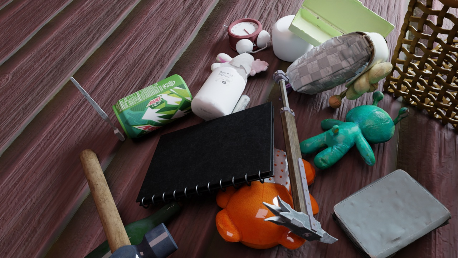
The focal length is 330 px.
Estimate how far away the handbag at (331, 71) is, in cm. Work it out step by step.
Edges: (293, 90), (388, 46)
True size parallel to the image plane ≈ 19.4 cm
Apparent size = √((388 − 293)² + (90 − 46)²) = 105 px
Distance from the camera = focal length × true size / apparent size = 330 × 19.4 / 105 = 61.0 cm
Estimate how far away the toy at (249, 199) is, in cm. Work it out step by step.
Edges: (275, 148), (274, 246)
True size parallel to the image plane ≈ 15.0 cm
Apparent size = √((275 − 274)² + (246 − 148)²) = 98 px
Distance from the camera = focal length × true size / apparent size = 330 × 15.0 / 98 = 50.5 cm
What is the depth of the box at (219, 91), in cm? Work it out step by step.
Edges: (242, 67), (205, 120)
True size parallel to the image plane ≈ 13.0 cm
Apparent size = √((242 − 205)² + (120 − 67)²) = 65 px
Distance from the camera = focal length × true size / apparent size = 330 × 13.0 / 65 = 66.0 cm
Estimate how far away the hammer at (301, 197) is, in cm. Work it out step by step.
Edges: (276, 70), (329, 243)
True size parallel to the image plane ≈ 28.1 cm
Apparent size = √((329 − 276)² + (243 − 70)²) = 181 px
Distance from the camera = focal length × true size / apparent size = 330 × 28.1 / 181 = 51.2 cm
